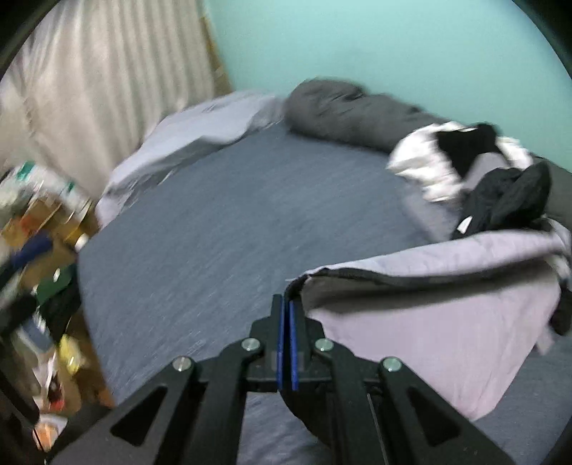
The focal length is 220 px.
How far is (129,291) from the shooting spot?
0.45 metres

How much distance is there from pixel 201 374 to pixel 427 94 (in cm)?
117.0

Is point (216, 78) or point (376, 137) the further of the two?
point (216, 78)

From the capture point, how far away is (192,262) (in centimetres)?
48.2

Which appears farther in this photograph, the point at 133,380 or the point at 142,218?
the point at 142,218

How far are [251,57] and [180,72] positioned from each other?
1.745 feet

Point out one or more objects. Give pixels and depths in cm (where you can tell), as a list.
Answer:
- soft lilac cloth garment (447,322)
- blue bed (221,214): 58.8 cm

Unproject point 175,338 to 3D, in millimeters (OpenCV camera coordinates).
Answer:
(-204, 175, 357)

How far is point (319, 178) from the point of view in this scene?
24.97 inches

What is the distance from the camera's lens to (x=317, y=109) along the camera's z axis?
2.459 feet

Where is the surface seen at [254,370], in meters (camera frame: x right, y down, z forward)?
(-0.011, 0.044, 0.070)

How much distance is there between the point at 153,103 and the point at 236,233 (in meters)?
1.35

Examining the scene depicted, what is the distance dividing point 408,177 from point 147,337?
78.2cm

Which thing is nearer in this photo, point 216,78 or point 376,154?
point 376,154

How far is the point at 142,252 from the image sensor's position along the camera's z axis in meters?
0.54

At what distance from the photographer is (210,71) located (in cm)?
127.5

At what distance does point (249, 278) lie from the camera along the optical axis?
1.419ft

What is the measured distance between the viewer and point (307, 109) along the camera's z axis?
767 mm
